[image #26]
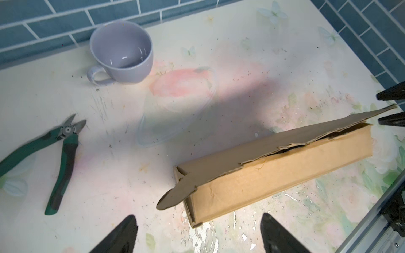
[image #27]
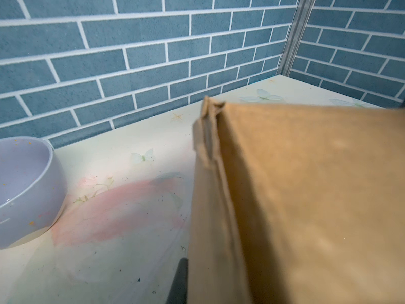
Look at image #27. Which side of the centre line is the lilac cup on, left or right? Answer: Left
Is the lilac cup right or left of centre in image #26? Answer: Left
